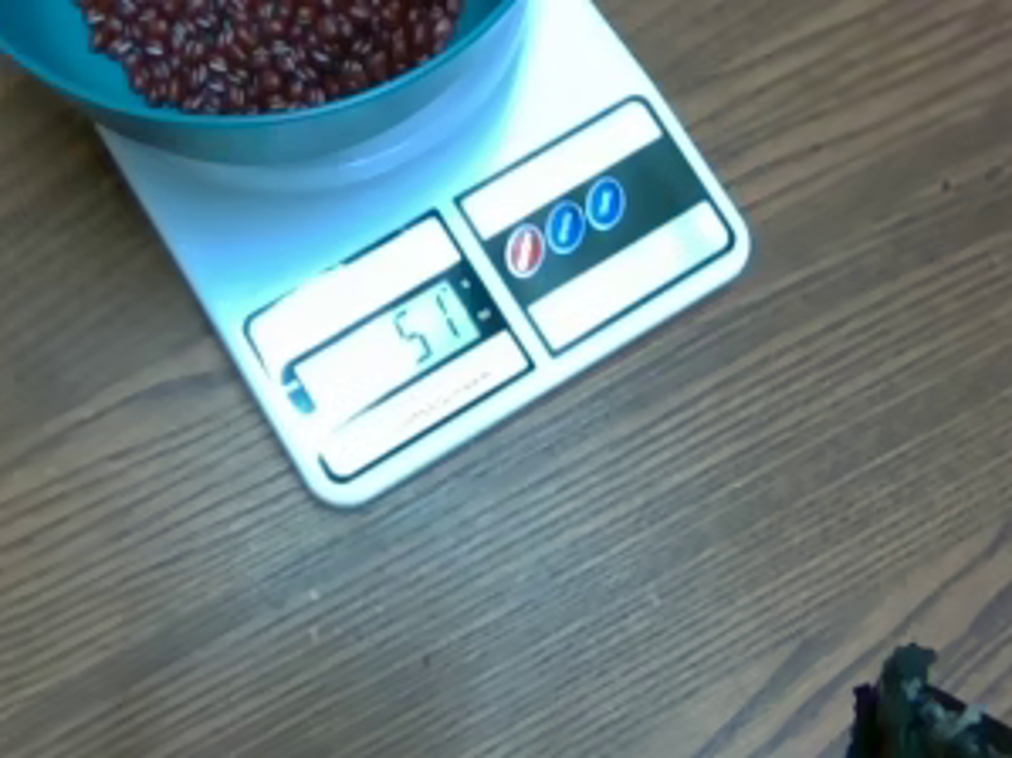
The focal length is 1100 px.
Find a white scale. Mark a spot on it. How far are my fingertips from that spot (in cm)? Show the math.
Where the fingertips would meet: pixel (332, 731), depth ~ 9.5 cm
White scale: pixel (424, 272), depth ~ 32.4 cm
Ahead = object depth - fingertip depth = 32.4 - 9.5 = 22.9 cm
Right of the fingertips ~ 2.5 cm
Down from the fingertips ~ -5.4 cm
Total distance = sqrt(ahead**2 + right**2 + down**2) = sqrt(22.9**2 + 2.5**2 + (-5.4)**2) = 23.7 cm
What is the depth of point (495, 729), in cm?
31.0
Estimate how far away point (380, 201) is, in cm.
32.8
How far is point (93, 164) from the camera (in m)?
0.36
